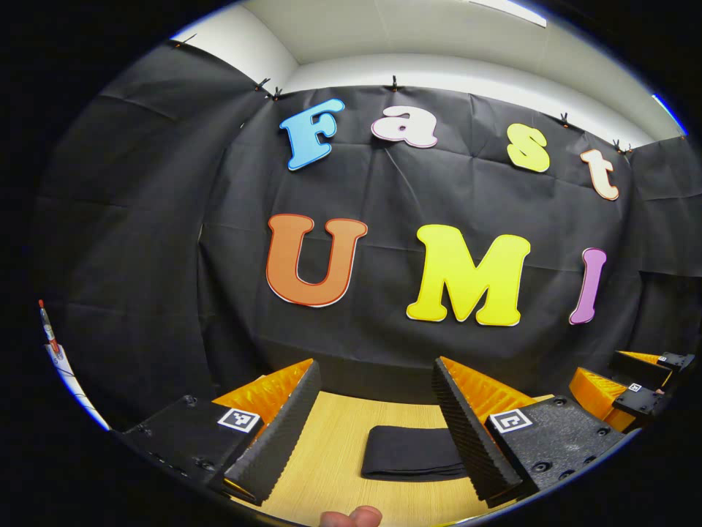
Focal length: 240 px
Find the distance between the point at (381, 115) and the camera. The point at (381, 115) sits about 68.5 cm away.
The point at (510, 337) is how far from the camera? Maybe 51.6 cm.
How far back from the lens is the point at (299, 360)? About 65.3 cm from the camera.
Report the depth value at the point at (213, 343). About 69.0 cm.
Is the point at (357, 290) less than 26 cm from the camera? Nope
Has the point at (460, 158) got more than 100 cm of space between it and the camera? Nope
